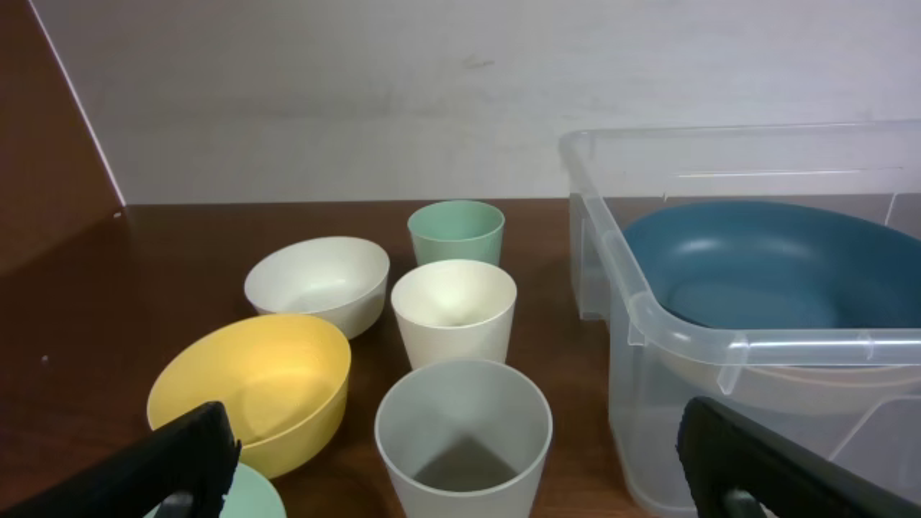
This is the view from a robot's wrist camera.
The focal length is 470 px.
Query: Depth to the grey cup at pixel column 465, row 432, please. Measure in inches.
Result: Approximately 10.2 inches.
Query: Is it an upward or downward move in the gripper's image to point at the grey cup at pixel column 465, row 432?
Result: Down, as the camera sees it.
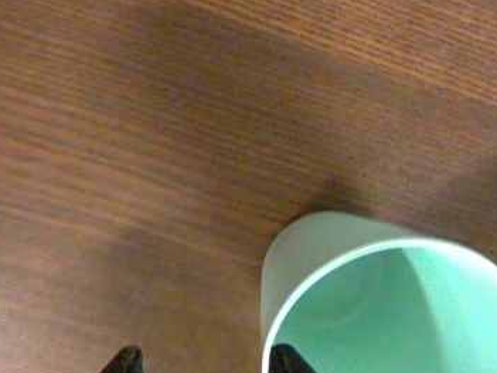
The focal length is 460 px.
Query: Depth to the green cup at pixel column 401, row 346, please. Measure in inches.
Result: Approximately 6.9 inches.
